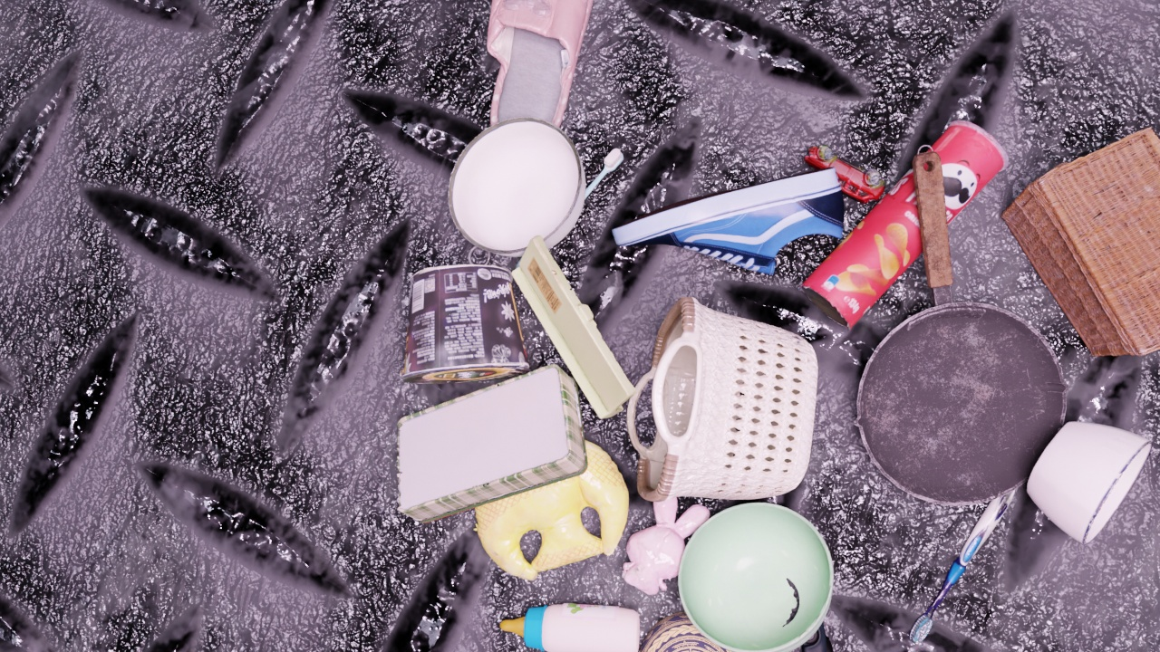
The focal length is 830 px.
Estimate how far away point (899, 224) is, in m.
0.823
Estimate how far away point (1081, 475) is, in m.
0.758
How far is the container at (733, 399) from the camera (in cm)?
78.6
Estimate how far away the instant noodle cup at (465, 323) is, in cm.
87.3
